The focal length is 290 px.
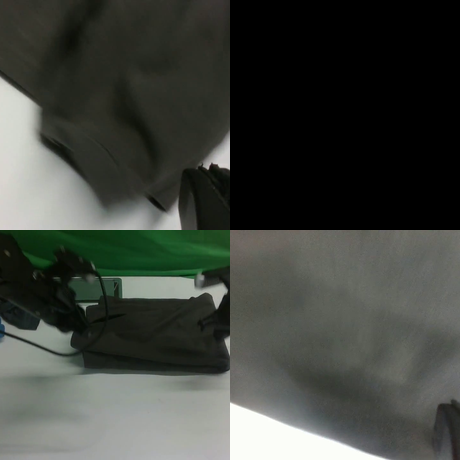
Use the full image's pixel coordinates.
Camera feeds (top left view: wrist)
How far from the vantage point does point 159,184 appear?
0.239 metres

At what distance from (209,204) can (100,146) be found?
0.152m

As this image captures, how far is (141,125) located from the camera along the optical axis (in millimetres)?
243

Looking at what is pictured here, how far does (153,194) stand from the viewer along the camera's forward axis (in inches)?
9.40

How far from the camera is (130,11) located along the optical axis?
25.5 cm

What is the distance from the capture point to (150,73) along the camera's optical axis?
25.0 centimetres

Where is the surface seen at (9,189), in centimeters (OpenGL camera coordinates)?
(-8.7, -6.2, -23.5)

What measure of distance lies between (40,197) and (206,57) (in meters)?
0.186

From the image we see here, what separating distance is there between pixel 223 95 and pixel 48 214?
178mm

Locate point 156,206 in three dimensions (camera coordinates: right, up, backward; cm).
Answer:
(3.4, -7.6, -24.0)

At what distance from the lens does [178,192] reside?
242mm

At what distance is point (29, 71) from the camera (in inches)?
9.46

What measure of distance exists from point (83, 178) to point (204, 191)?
0.152m

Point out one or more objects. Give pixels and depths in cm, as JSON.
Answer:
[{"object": "shirt", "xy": [134, 79], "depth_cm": 24.7}]

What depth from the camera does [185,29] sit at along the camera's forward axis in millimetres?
258
